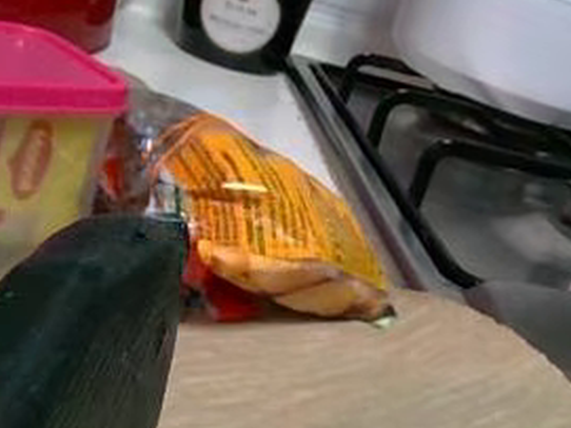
the packet seen at (260, 220) depth ... 27.1 cm
which farther point (504, 342) vs point (451, 72) ... point (451, 72)
depth to point (93, 129) ... 26.2 cm
real distance the packet seen at (260, 220) to point (445, 374) ... 7.7 cm
point (390, 393) depth from viewpoint ... 25.9 cm
point (445, 374) depth (from camera) ... 27.2 cm
true distance point (504, 342) to point (357, 43) ... 49.4 cm
point (357, 43) distance from viewpoint ... 74.6 cm
